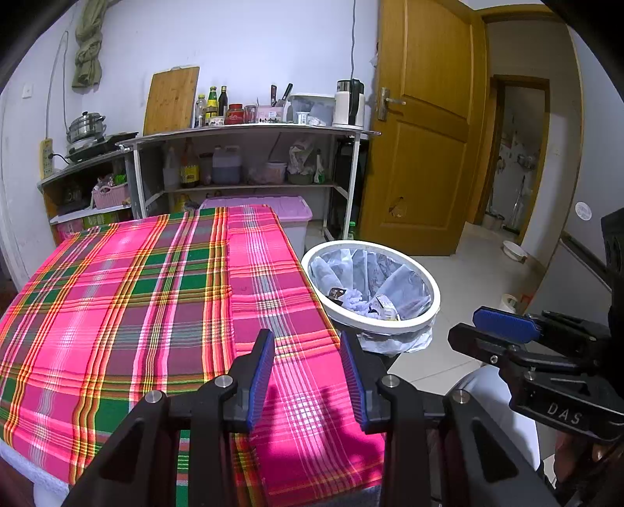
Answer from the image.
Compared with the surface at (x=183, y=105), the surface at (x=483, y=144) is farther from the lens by 14.6 centimeters.
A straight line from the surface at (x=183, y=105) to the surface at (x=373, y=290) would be 137.2 centimeters long.
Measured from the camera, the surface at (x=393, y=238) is 137.9 centimeters away.
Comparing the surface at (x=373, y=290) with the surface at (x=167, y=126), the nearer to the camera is the surface at (x=373, y=290).
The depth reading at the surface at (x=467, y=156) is 114.3 centimeters.
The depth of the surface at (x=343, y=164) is 125.8 centimeters.
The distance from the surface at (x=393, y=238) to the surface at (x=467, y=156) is 76.1 centimeters.
